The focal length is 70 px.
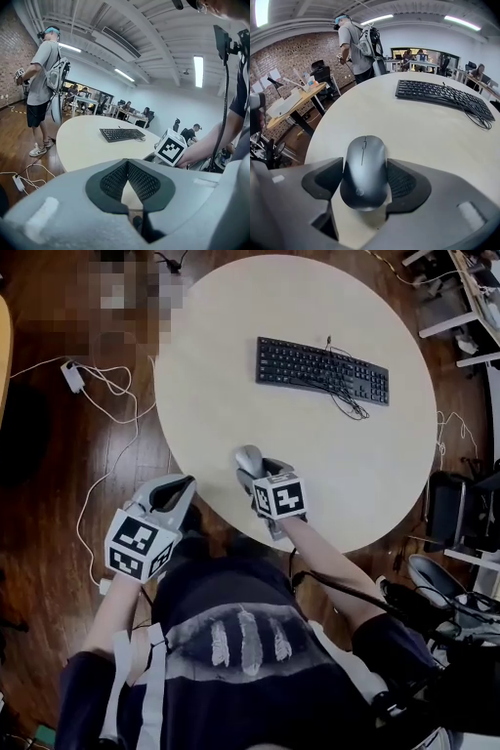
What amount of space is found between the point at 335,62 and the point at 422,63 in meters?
2.887

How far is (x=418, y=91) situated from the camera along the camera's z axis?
208 millimetres

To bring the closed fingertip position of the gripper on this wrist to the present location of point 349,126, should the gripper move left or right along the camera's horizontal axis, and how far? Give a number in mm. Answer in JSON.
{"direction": "left", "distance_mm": 40}

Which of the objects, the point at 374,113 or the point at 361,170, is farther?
the point at 374,113

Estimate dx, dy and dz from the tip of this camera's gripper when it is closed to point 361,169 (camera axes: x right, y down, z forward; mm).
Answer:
(7, 3, -28)

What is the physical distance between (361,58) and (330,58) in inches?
90.59

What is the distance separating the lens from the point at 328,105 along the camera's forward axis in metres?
1.846

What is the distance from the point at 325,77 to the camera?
1353 millimetres

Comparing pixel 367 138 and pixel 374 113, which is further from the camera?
pixel 374 113

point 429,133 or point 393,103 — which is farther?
point 393,103

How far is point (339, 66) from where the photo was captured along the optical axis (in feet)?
7.248

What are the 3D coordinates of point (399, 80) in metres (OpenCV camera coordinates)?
(0.106, -0.186, 0.279)

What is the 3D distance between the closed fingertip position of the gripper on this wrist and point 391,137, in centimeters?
6.8

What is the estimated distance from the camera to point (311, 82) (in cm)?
57.4

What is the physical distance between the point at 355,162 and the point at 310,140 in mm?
1564

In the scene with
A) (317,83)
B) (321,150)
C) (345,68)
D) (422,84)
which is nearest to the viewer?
(321,150)

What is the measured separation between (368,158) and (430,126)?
0.482ft

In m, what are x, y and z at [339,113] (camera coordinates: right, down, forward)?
(-0.113, -0.035, 0.214)

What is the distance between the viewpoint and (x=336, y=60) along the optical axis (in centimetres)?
196.5

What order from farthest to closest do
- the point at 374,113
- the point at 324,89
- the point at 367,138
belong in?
the point at 324,89, the point at 374,113, the point at 367,138

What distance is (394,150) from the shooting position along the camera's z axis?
0.406 feet

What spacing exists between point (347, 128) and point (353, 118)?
0.121ft

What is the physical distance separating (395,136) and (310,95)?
2.529 feet

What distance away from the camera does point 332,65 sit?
191.2cm

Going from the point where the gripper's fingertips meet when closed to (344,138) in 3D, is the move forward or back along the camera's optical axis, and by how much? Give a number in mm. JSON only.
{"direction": "forward", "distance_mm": 45}

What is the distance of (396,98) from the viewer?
0.230m

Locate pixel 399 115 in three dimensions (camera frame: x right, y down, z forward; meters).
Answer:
(0.060, -0.023, 0.179)
